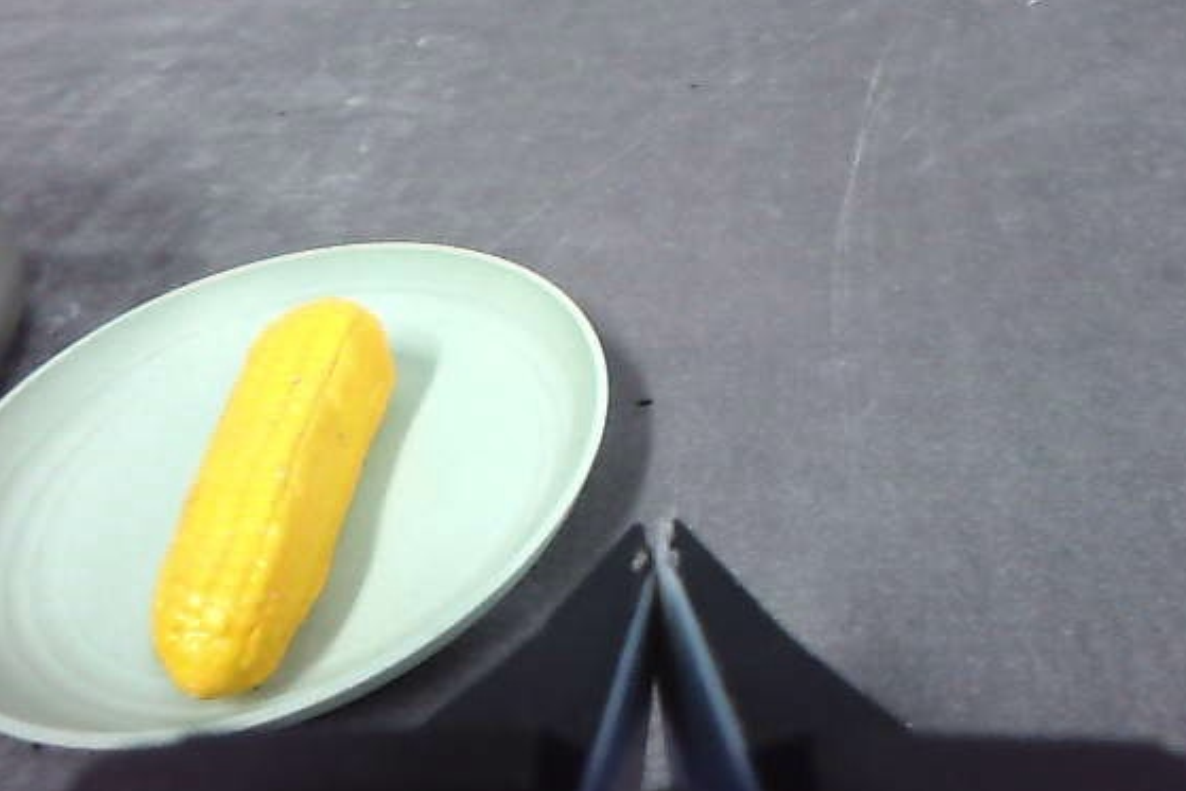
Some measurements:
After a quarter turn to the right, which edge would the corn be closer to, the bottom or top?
top
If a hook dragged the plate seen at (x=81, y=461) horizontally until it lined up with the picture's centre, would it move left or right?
right
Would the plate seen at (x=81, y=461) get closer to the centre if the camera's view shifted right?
no
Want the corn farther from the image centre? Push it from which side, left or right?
right
